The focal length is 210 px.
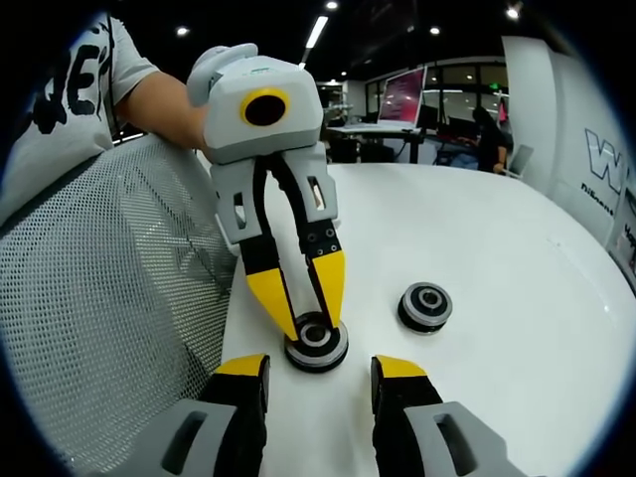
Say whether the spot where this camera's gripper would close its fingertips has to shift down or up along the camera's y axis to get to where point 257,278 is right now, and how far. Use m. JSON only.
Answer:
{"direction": "up", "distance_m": 0.047}

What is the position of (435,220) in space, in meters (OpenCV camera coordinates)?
(0.178, -0.052, 0.286)

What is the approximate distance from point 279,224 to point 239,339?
0.587ft

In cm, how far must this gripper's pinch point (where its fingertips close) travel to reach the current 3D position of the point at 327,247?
6.5

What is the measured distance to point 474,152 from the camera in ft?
4.15

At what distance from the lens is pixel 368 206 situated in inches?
12.73

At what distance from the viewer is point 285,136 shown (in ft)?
0.38

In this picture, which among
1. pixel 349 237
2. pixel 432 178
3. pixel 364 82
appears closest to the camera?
pixel 349 237

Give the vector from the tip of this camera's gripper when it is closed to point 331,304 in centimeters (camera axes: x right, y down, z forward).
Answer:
(0.3, -3.0, 0.2)

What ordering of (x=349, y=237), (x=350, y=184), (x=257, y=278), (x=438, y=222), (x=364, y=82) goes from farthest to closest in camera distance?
(x=364, y=82) > (x=350, y=184) > (x=438, y=222) > (x=349, y=237) > (x=257, y=278)

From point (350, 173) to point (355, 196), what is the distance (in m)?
0.16

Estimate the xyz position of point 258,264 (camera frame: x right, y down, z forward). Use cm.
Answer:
(-3.6, 0.7, 12.0)

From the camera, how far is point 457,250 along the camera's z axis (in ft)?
0.73

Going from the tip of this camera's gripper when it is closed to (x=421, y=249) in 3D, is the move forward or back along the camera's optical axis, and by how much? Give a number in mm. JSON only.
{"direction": "forward", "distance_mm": 102}

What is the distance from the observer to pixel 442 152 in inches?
55.31

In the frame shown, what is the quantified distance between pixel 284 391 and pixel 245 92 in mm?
177

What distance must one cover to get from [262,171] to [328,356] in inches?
5.50

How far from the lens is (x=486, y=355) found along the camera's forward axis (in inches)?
4.48

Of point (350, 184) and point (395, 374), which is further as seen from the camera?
point (350, 184)

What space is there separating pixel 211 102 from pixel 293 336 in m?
0.14

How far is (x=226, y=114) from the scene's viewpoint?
0.290 ft

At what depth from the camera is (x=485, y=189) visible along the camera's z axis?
44.1 cm

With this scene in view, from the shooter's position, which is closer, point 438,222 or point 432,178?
point 438,222

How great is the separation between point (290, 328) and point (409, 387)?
7.6cm

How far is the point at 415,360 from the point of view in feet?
0.41

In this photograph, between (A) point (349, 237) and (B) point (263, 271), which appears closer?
(B) point (263, 271)

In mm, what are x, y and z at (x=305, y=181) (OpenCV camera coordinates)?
(-10, -48, 135)
